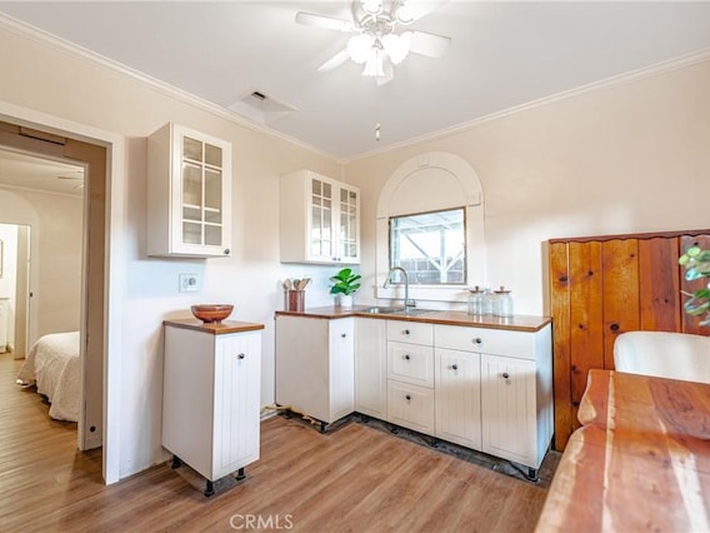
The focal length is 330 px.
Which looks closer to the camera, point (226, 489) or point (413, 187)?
point (226, 489)

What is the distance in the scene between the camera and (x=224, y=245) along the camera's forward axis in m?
2.16

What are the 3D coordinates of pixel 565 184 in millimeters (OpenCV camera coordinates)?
(1477, -578, 2408)

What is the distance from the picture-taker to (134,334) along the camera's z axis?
1.98 m

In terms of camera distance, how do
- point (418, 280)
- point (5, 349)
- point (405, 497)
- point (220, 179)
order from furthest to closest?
1. point (5, 349)
2. point (418, 280)
3. point (220, 179)
4. point (405, 497)

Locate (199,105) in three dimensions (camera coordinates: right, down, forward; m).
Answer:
(-1.14, -1.18, 2.38)

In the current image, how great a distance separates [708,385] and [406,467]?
149 centimetres

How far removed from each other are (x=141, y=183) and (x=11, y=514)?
1.85 m

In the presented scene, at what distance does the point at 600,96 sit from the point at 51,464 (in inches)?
168

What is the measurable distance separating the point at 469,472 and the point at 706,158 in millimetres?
2287

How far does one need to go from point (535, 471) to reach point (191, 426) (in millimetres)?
1990

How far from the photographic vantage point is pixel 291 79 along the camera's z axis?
2.19 m

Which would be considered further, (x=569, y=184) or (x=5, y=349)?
(x=5, y=349)

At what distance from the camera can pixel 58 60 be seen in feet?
5.72

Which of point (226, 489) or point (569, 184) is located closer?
point (226, 489)

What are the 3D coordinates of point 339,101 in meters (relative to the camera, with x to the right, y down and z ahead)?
(-0.12, -1.23, 2.48)

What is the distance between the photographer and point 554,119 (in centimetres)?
246

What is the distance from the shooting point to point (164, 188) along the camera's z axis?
1932 millimetres

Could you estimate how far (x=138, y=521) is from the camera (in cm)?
155

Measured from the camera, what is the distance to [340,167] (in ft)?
12.1

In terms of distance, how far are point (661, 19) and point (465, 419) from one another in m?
2.44

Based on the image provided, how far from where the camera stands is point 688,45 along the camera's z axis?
195cm

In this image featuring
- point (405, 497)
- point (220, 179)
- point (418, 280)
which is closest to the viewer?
point (405, 497)
